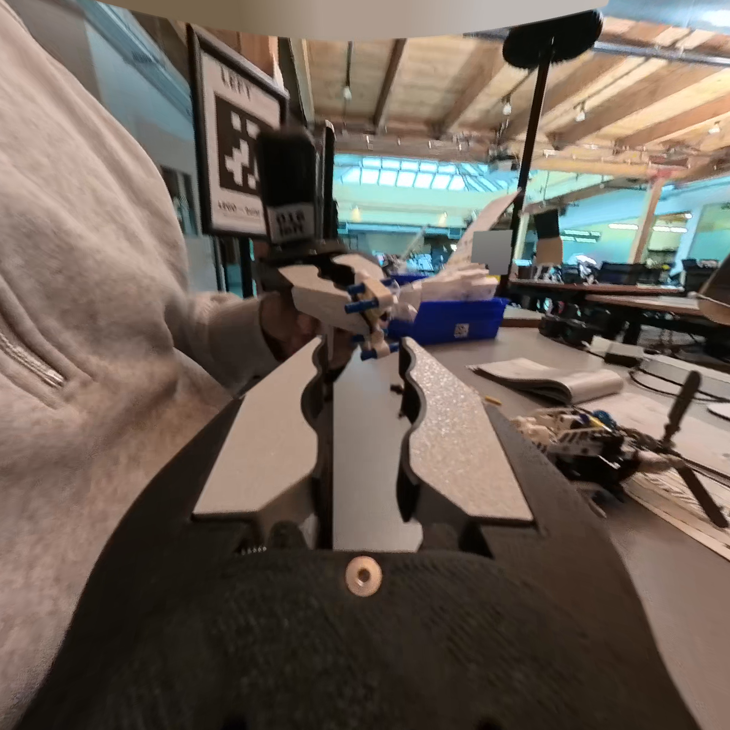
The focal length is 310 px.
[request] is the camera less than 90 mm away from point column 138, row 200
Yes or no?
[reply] no
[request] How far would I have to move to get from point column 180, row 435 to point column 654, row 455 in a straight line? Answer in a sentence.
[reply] Measured in 3D, the distance from point column 180, row 435 to point column 654, row 455 is 342 mm.
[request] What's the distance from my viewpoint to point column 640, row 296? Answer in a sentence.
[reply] Point column 640, row 296 appears at a camera distance of 2260 mm.
